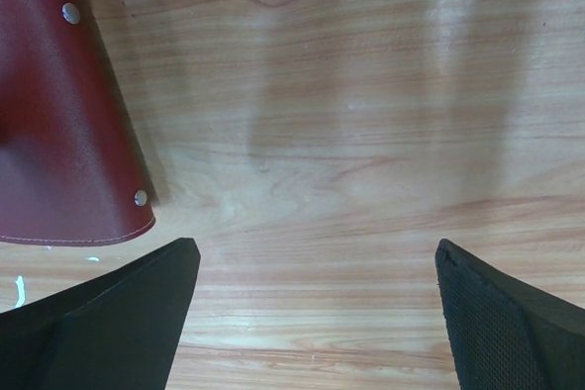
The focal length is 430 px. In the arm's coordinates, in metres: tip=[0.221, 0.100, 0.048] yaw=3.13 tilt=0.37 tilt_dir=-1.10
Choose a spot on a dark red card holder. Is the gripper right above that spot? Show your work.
Dark red card holder: at (7, 66)
Where the gripper would land: (329, 197)
Offset right in the picture ≈ -0.105 m
Offset up in the picture ≈ 0.057 m
Picture right, in the arm's axes = (cos(yaw), sin(yaw)) = (cos(3.13), sin(3.13)) = (-1.000, 0.012)
Picture up, in the arm's axes = (-sin(yaw), cos(yaw)) = (-0.012, -1.000)
Move = offset right × picture right + offset up × picture up = -0.105 × (-1.000, 0.012) + 0.057 × (-0.012, -1.000) = (0.104, -0.058) m
Target = tip + move = (0.221, 0.100) + (0.104, -0.058) = (0.325, 0.042) m
Distance to move = √(0.104² + (-0.058)²) = 0.119 m
Lined up (within 0.02 m)? 0.119 ≥ 0.02, so no
